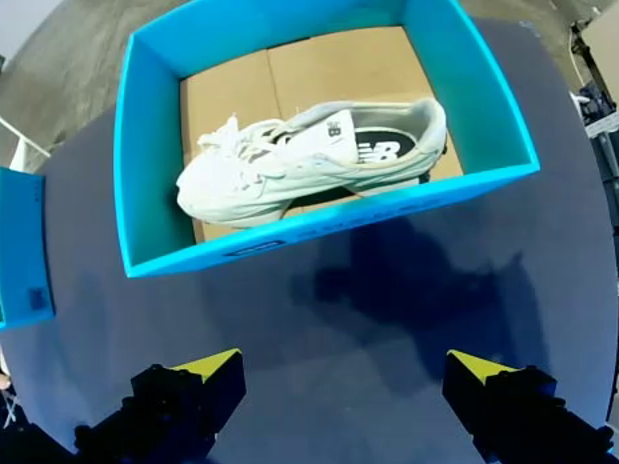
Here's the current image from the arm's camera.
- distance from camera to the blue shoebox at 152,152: 28.0 cm.
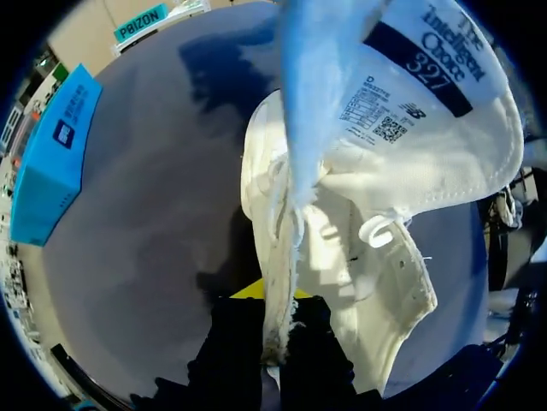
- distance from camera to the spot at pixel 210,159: 18.3 cm.
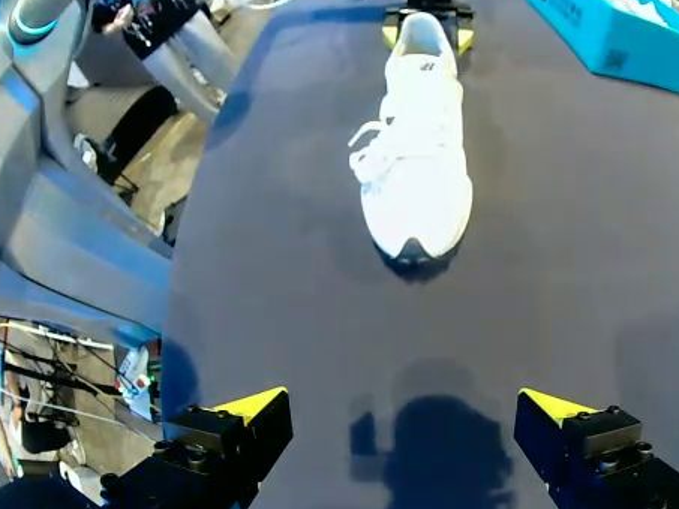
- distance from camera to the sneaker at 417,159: 24.7 cm.
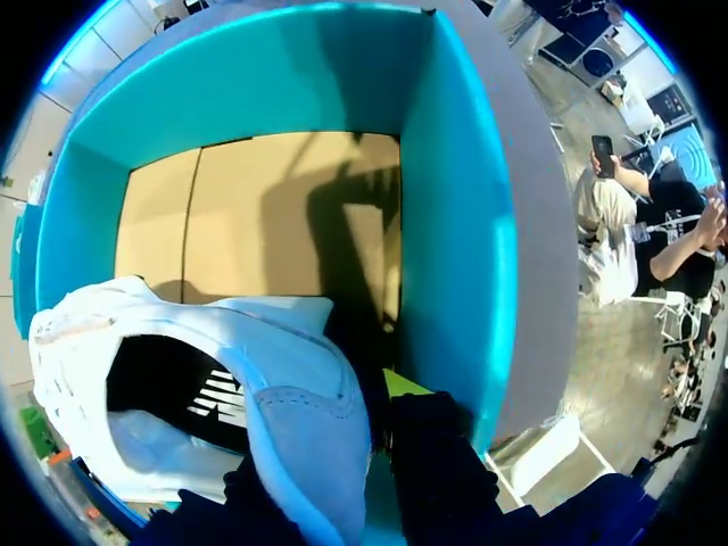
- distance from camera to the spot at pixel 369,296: 19.7 cm.
